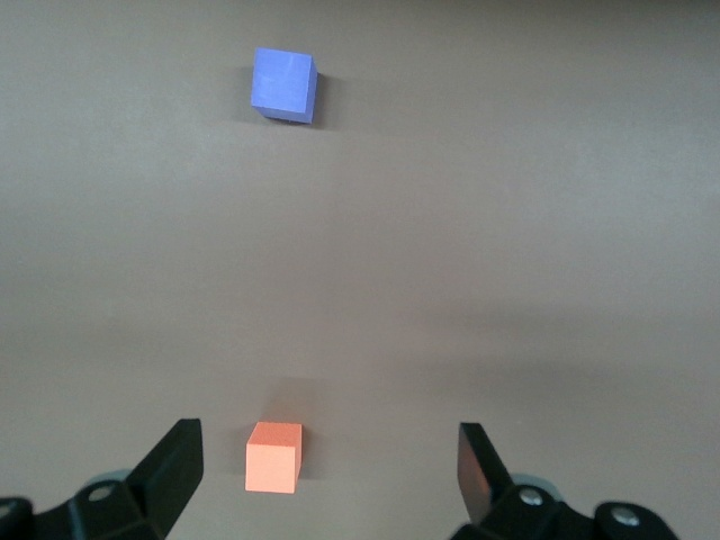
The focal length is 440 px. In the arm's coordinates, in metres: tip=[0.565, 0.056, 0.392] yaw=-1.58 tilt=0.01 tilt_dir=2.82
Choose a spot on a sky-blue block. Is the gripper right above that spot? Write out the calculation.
Sky-blue block: pixel (284, 73)
Going straight down, the gripper lands at: (352, 280)
Gap right in the image ≈ -0.066 m
Gap up in the image ≈ 0.229 m
Image right, in the arm's axes = (cos(yaw), sin(yaw)) = (cos(-1.58), sin(-1.58)) = (-0.009, -1.000)
Image up, in the arm's axes = (-sin(yaw), cos(yaw)) = (1.000, -0.009)
Move = gap right · image right + gap up · image up = -0.066 · (-0.009, -1.000) + 0.229 · (1.000, -0.009) = (0.230, 0.064) m
Target = tip + move = (0.565, 0.056) + (0.230, 0.064) = (0.795, 0.120) m
Distance to move = √(0.230² + 0.064²) = 0.239 m
Lined up (within 0.02 m)? 0.239 ≥ 0.02, so no
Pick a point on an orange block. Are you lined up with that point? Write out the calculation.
Orange block: pixel (273, 460)
Going straight down, the gripper lands at: (352, 280)
Gap right in the image ≈ -0.098 m
Gap up in the image ≈ -0.215 m
Image right, in the arm's axes = (cos(yaw), sin(yaw)) = (cos(-1.58), sin(-1.58)) = (-0.009, -1.000)
Image up, in the arm's axes = (-sin(yaw), cos(yaw)) = (1.000, -0.009)
Move = gap right · image right + gap up · image up = -0.098 · (-0.009, -1.000) + (-0.215) · (1.000, -0.009) = (-0.214, 0.100) m
Target = tip + move = (0.565, 0.056) + (-0.214, 0.100) = (0.351, 0.156) m
Distance to move = √((-0.214)² + 0.100²) = 0.236 m
Lined up (within 0.02 m)? 0.236 ≥ 0.02, so no
